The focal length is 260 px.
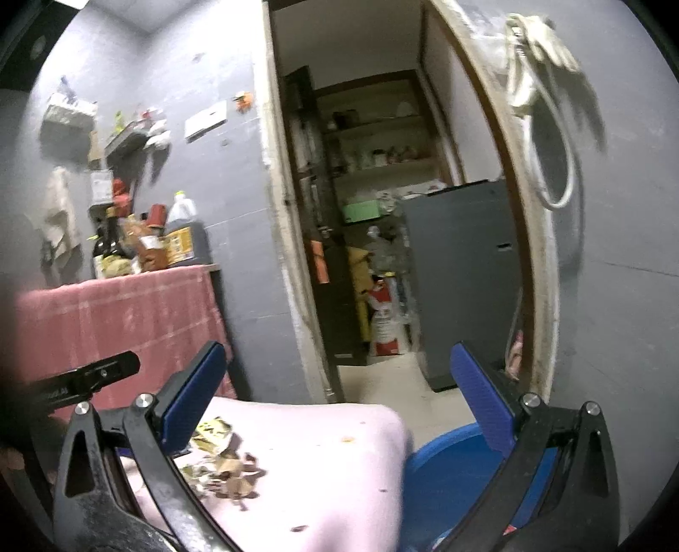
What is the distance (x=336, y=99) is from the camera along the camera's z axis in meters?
1.861

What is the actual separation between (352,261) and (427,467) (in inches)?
54.37

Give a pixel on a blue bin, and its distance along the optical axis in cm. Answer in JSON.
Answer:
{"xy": [449, 480], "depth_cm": 28.5}

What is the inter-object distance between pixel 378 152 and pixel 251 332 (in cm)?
167.7

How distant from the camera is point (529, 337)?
651 millimetres

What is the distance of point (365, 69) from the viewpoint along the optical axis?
168.3cm

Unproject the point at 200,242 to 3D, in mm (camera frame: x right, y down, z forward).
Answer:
(-404, -83, 714)

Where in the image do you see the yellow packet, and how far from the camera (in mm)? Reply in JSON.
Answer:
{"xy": [211, 432], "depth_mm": 258}

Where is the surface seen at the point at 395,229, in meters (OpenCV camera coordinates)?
(0.362, -0.240, 1.498)

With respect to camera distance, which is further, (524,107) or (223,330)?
(223,330)

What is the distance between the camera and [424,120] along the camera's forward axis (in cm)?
167.7

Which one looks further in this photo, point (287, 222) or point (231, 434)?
point (287, 222)

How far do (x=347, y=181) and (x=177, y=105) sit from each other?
4.517ft

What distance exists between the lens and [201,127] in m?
0.716

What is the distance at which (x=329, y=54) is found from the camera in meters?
1.480

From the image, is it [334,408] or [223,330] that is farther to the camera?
[223,330]

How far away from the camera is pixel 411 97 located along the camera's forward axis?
173.0 centimetres

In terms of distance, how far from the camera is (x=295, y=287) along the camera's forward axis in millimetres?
718

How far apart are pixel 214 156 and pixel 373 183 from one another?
1.392 meters
